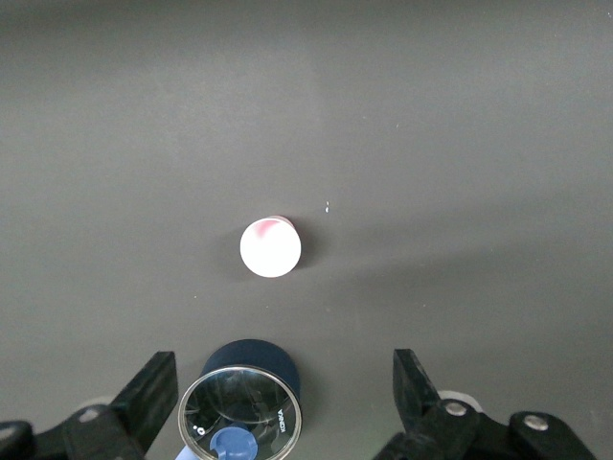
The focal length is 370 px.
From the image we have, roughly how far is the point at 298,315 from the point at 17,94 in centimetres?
49.9

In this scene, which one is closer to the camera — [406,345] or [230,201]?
[230,201]

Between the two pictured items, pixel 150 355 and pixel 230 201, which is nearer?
pixel 230 201

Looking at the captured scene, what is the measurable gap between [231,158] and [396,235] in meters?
0.262

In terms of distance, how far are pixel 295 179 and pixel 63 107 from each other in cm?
33.3

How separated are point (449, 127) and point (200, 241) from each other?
390 mm

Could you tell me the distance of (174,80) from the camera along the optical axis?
49.8 cm

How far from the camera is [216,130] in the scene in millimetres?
513

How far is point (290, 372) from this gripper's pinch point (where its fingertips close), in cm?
42.0

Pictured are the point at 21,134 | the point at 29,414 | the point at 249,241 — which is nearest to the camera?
the point at 249,241

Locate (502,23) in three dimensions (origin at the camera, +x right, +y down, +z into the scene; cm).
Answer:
(25.5, -27.8, 48.5)

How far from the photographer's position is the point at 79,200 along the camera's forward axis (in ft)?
1.747

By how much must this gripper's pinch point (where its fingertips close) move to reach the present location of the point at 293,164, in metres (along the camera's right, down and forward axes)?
(-0.012, -0.160, 0.359)

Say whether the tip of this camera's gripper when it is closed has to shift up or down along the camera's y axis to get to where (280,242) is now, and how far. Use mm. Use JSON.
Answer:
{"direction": "up", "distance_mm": 51}

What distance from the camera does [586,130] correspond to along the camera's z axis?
51.6 centimetres

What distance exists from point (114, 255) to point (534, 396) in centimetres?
70.6

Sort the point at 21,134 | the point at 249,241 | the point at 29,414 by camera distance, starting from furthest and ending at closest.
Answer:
the point at 29,414, the point at 21,134, the point at 249,241

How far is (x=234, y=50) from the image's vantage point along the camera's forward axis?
491 millimetres

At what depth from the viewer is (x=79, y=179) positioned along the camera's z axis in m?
0.526

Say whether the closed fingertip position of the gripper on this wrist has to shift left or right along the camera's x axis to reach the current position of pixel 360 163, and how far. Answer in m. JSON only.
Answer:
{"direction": "right", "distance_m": 0.082}

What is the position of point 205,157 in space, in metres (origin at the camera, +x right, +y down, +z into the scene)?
(-0.146, -0.107, 0.521)

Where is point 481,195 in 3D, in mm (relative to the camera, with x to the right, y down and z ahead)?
(249, -55, 534)

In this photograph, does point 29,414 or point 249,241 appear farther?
point 29,414

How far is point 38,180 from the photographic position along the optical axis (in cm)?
52.6

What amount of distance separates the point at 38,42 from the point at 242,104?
0.913 feet

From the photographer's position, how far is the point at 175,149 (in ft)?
1.700

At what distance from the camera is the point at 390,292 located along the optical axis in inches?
22.28
